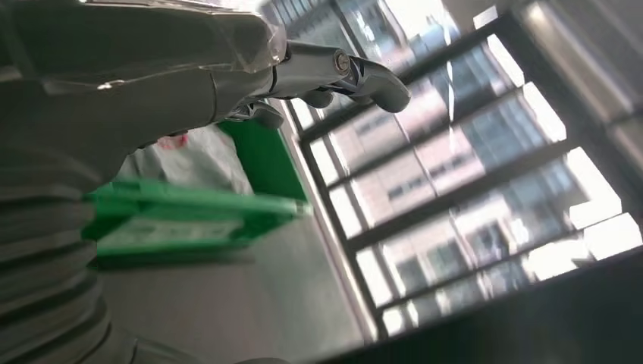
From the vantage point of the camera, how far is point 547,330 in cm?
27.6

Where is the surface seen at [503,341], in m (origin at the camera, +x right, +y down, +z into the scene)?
(0.161, 0.140, 0.289)

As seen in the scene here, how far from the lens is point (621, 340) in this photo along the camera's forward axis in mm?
255

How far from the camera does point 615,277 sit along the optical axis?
263 mm

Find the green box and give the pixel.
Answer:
(189, 216)

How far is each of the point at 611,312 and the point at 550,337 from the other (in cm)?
5.0

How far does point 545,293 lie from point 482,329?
0.06m

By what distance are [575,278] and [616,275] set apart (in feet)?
0.09

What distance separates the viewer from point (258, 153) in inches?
21.12

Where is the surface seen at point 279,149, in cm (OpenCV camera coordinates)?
(-7.1, -5.9, 53.1)

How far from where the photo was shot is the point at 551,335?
0.900 feet

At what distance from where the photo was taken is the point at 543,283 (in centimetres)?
28.4

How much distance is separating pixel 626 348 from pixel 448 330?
13.0 cm

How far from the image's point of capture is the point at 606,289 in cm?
26.4

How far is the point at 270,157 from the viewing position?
1.748ft
